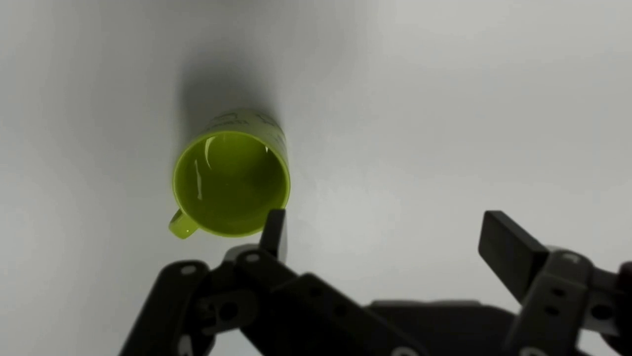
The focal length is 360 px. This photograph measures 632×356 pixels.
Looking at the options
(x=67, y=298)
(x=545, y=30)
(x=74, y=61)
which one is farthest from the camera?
(x=67, y=298)

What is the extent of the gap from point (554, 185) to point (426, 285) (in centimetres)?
17.6

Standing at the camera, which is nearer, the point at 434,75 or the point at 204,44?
the point at 204,44

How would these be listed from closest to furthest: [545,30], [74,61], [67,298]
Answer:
1. [74,61]
2. [545,30]
3. [67,298]

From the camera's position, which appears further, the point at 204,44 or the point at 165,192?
the point at 165,192

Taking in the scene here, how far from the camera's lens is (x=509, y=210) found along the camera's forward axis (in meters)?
0.40

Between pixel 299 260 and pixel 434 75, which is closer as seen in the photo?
pixel 434 75

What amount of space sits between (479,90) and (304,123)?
0.549 ft

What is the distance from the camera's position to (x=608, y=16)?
328mm

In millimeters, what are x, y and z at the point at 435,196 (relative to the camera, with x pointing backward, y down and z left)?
(-380, 17, -123)

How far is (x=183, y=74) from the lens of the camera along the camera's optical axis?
310 millimetres

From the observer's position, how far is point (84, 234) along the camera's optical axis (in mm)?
356

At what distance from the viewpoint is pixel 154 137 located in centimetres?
32.8

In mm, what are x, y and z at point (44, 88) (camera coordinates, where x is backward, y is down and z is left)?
(-303, -76, 228)

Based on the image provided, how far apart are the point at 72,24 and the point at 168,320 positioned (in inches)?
11.79

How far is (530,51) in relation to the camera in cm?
33.3

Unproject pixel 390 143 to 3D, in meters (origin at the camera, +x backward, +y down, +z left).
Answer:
(-0.353, -0.035, -0.071)

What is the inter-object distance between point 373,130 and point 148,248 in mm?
255

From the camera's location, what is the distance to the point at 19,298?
1.233 ft

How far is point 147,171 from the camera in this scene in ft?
1.11

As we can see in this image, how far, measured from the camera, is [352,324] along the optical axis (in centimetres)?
8.0

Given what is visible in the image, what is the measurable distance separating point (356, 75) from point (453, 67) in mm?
89

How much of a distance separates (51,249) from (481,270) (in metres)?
0.46
